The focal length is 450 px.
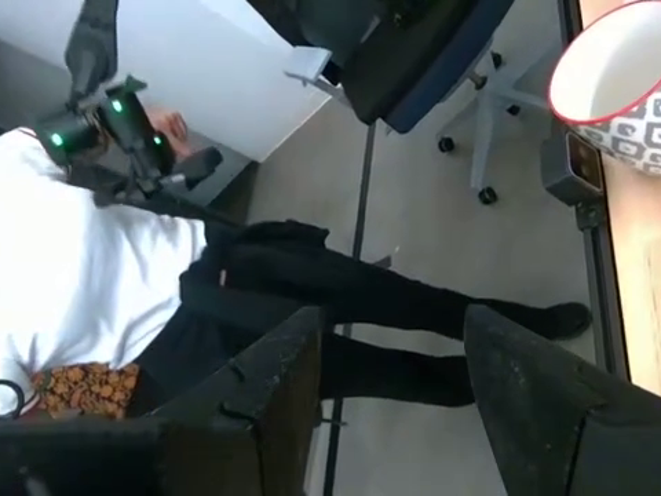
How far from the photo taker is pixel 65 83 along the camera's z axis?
3467 millimetres

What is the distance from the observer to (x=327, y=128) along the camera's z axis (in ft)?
9.767

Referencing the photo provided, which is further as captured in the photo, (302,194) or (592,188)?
(302,194)

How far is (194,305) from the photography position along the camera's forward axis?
707 millimetres

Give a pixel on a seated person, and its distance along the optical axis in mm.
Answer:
[54,276], 600 mm

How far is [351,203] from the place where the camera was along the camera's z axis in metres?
2.334

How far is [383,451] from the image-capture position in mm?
1536

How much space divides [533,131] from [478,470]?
1068 mm

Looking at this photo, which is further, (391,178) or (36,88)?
(36,88)

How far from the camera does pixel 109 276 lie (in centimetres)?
65.1

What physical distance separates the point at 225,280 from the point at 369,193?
1.521m

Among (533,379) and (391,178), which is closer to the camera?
(533,379)

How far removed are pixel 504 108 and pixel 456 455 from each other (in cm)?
117.5

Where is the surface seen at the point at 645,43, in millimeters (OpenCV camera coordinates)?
(200, -130, 272)

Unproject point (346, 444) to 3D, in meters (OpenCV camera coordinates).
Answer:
(0.063, 0.757, 1.714)

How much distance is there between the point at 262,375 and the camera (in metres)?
0.071

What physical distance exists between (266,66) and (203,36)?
0.433m

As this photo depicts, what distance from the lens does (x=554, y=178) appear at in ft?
1.113
